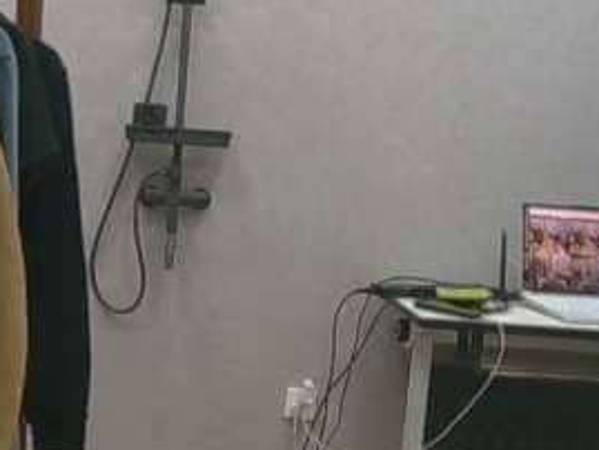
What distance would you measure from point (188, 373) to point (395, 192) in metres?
0.77

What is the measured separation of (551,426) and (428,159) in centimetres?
77.3

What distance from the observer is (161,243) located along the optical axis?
2.42 meters

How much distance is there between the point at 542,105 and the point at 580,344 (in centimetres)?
73.8

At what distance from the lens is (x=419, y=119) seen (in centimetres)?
247.9

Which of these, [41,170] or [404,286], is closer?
[41,170]

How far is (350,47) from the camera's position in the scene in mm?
2446

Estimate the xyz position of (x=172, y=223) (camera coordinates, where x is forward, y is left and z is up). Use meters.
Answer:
(2.352, 0.343, 0.002)

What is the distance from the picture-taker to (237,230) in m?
2.44

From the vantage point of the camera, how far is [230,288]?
2.45 meters

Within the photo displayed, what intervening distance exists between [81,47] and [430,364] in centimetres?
124.3

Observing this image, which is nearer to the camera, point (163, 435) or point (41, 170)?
point (41, 170)

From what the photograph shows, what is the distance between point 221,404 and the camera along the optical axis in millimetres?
2469

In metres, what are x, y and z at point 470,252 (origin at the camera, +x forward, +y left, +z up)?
(2.521, -0.470, -0.081)

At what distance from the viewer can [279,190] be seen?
2.45m

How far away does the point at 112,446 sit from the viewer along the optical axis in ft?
8.01

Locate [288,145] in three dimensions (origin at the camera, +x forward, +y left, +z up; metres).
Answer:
(2.444, 0.035, 0.215)

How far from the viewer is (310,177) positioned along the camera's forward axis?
245.6cm

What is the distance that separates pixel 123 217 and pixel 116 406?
0.54 metres

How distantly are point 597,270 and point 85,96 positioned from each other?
55.81 inches
